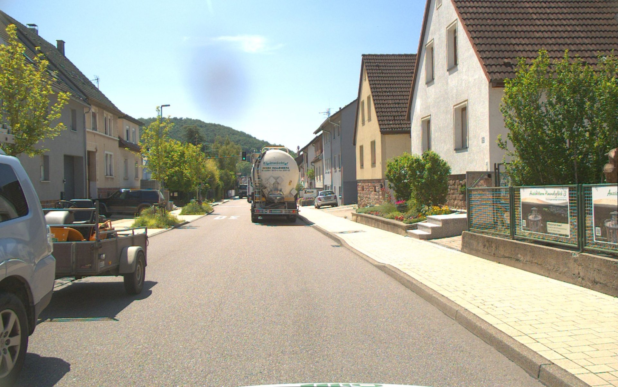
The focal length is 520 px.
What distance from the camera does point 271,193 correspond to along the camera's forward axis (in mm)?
26533

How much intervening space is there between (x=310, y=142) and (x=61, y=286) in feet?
239

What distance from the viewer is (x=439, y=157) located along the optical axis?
17.5 meters

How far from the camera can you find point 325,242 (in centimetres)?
1664

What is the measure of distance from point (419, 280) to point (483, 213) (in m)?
3.07

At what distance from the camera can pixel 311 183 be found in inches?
2775

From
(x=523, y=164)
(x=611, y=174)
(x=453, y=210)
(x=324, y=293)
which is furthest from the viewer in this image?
(x=453, y=210)

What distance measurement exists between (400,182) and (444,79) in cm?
430

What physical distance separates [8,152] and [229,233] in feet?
51.3

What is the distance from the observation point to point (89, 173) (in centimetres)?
3528

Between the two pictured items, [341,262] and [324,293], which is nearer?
[324,293]

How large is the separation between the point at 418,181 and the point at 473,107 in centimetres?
292

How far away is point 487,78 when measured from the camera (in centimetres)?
1543

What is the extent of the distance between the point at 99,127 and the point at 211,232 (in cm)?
1885

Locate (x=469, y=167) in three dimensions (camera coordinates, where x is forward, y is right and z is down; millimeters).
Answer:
(17132, 5118, -707)

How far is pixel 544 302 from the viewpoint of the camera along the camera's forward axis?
6.33m

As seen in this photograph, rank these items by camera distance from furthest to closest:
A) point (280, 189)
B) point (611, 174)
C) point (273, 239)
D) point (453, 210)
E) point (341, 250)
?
1. point (280, 189)
2. point (273, 239)
3. point (453, 210)
4. point (341, 250)
5. point (611, 174)

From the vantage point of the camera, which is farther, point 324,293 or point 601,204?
point 324,293

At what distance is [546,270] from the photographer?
814 cm

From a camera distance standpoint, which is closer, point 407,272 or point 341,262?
point 407,272

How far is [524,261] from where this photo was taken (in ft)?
28.4

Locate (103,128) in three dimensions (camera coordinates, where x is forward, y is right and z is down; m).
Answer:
(36.93, -14.96, -4.19)

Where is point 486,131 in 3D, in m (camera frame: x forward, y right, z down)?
(15.74, 5.24, -1.70)
